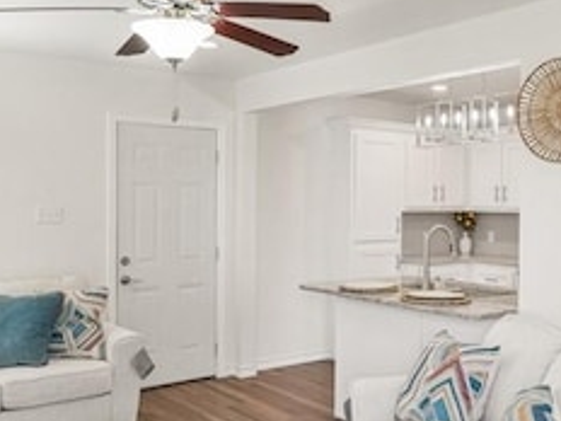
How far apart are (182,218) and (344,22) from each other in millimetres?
2485

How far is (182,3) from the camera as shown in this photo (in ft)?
8.95

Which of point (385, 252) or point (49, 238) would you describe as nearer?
point (49, 238)

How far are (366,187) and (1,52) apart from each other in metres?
3.06

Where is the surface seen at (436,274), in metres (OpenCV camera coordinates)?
(1.52, 0.62, 6.62)

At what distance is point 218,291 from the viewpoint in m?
6.07

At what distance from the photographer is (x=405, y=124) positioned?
6651 millimetres

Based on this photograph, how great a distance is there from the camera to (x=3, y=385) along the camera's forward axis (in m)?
4.22

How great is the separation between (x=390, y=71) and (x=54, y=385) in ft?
9.01

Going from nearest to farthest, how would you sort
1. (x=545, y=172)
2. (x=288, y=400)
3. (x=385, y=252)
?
(x=545, y=172)
(x=288, y=400)
(x=385, y=252)

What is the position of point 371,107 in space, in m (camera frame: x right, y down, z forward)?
(0.90, -0.98, 6.73)

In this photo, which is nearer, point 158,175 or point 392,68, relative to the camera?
point 392,68

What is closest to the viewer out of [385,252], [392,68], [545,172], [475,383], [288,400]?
[475,383]

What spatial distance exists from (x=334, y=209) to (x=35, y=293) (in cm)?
273

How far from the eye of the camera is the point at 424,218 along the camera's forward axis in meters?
6.98

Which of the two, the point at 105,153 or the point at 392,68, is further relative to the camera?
the point at 105,153

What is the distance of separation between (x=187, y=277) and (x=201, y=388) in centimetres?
90

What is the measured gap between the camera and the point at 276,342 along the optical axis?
641 centimetres

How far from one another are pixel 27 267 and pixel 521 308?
137 inches

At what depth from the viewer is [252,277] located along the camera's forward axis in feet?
20.0

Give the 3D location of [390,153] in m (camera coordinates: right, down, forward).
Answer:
(1.05, -0.53, 6.52)

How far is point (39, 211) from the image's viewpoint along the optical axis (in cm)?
535

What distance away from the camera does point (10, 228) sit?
5.24 m
